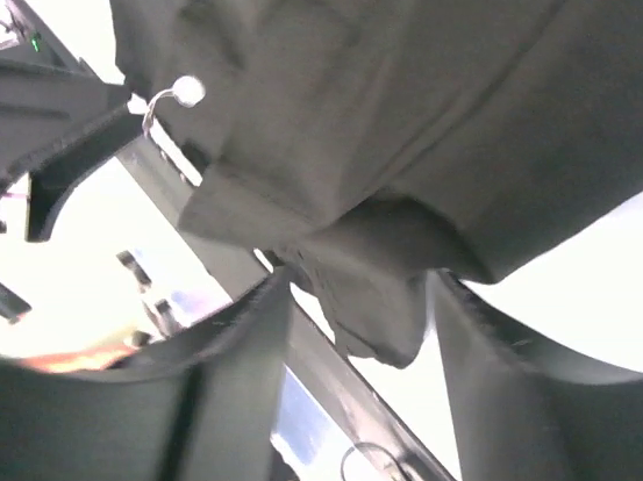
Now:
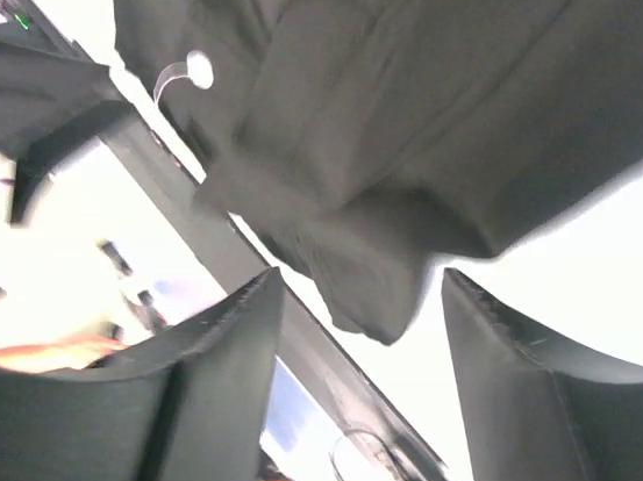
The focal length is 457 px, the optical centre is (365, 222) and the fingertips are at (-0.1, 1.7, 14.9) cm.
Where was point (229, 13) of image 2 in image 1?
[212, 27]
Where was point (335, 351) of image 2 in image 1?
[345, 368]
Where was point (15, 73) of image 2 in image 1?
[27, 93]
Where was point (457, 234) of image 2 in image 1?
[455, 253]
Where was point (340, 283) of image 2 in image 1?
[341, 301]
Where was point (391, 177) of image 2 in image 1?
[381, 193]
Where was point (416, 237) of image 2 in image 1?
[413, 255]
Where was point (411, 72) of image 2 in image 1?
[394, 84]
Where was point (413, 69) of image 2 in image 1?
[397, 81]
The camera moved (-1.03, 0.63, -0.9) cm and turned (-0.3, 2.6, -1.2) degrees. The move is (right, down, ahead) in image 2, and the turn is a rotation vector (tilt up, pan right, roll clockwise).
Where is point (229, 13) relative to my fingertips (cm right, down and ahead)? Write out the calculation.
In image 1: (212, 27)
Lens distortion: small
With the camera's turn undone = (212, 27) rotated by (0.3, -2.6, 1.2) degrees = (192, 18)
Shift in x = 192 - 229 = -37 px
Pixels from centre = 192 - 365 = -173 px
Depth = (focal length * move right - pixels from centre * move ahead) / shift = (457 * (-1.03) - (-173) * (-0.9)) / (-37) = (-470.71 - 155.7) / (-37) = -626.41 / (-37) = 16.9 cm
Right of the camera = (x - centre x) * depth / focal length = (229 - 365) * 16.9 / 457 = -5.0 cm
Down from the camera = (y - centre y) * depth / focal length = (13 - 222) * 16.9 / 457 = -7.7 cm
From the fingertips = (right, down, depth) - fingertips = (-5.0, -7.7, 16.9) - (-0.1, 1.7, 14.9) = (-4.9, -9.4, 2.0) cm
Between the fingers? no
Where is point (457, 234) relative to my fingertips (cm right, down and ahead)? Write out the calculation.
In image 1: (455, 253)
Lens distortion: small
With the camera's turn undone = (455, 253) rotated by (0.3, -2.6, 1.2) degrees = (433, 252)
Shift in x = 433 - 457 = -24 px
Pixels from centre = 433 - 365 = 68 px
Depth = (focal length * move right - pixels from centre * move ahead) / shift = (457 * (-1.03) - 68 * (-0.9)) / (-24) = (-470.71 - (-61.2)) / (-24) = -409.51 / (-24) = 17.1 cm
Right of the camera = (x - centre x) * depth / focal length = (457 - 365) * 17.1 / 457 = 3.4 cm
Down from the camera = (y - centre y) * depth / focal length = (234 - 222) * 17.1 / 457 = 0.4 cm
From the fingertips = (right, down, depth) - fingertips = (3.4, 0.4, 17.1) - (-0.1, 1.7, 14.9) = (3.5, -1.3, 2.2) cm
Between the fingers? no
